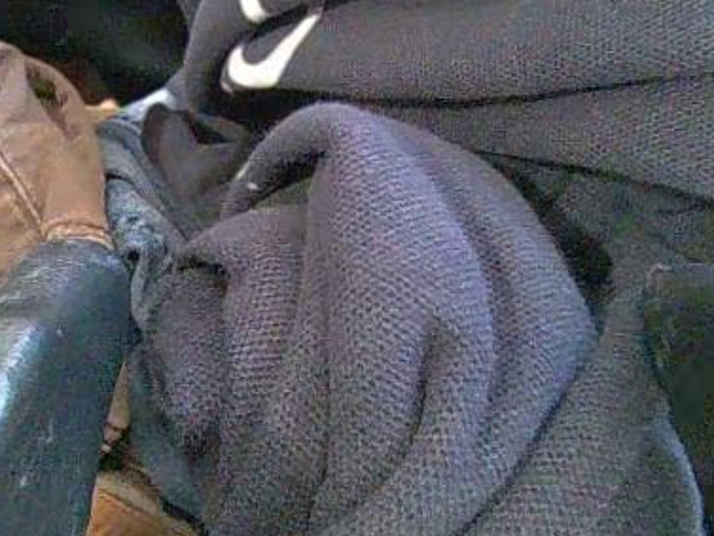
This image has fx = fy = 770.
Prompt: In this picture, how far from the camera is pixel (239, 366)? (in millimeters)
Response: around 103 mm

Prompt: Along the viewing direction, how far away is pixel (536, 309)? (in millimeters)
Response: around 99 mm

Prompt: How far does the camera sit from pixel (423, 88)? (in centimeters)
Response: around 12.5 cm

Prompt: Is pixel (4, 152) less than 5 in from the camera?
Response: no

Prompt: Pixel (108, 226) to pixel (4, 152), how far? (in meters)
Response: around 0.044 m

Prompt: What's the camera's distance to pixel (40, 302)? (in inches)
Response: around 3.0 in

